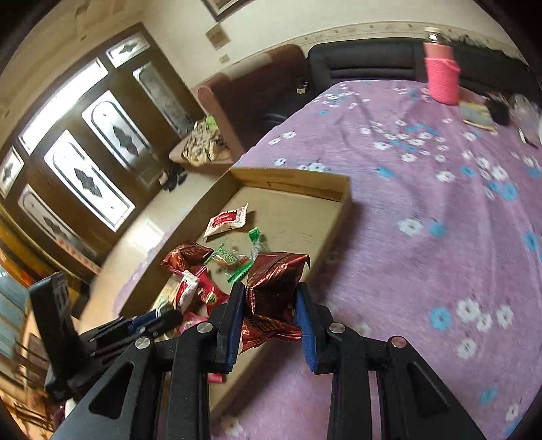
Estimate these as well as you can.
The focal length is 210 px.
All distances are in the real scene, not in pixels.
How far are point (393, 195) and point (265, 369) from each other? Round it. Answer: About 23 cm
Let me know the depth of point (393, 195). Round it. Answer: About 21 cm
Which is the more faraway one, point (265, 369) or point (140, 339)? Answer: Point (265, 369)
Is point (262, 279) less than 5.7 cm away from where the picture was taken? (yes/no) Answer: No
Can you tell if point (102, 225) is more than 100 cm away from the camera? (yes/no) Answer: Yes
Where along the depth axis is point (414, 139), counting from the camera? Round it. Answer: About 25 cm
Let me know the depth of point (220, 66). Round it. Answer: About 189 cm
